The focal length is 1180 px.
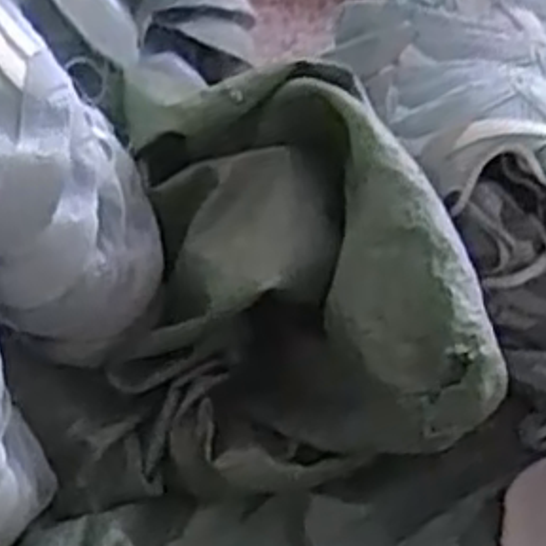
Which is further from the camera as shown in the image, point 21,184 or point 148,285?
point 148,285

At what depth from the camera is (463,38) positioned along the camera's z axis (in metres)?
0.93

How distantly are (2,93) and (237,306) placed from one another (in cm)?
22.2

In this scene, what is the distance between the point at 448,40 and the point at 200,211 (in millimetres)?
243

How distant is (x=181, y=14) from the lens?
117.3 cm

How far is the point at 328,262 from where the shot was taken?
33.08 inches

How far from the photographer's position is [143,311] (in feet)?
3.05

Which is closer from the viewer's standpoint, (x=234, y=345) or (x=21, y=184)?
(x=21, y=184)

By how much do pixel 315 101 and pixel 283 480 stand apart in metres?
0.28

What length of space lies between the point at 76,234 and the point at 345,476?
0.29 metres

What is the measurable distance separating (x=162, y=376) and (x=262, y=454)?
0.10 meters

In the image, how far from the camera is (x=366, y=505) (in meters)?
0.90

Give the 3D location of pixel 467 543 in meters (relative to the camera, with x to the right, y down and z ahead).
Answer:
(0.148, 0.206, 0.898)

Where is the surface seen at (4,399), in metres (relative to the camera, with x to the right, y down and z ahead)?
(-0.178, 0.084, 0.778)

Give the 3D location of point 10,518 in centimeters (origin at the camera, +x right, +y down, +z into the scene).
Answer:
(-17.2, 16.1, 77.0)

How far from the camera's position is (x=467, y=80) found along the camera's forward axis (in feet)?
2.89

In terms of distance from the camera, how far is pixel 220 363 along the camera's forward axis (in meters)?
0.89

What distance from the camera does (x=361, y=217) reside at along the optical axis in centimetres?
79.8

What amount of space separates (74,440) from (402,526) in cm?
26.0

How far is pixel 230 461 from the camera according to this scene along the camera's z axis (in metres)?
0.87

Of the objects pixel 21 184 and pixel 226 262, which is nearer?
pixel 21 184
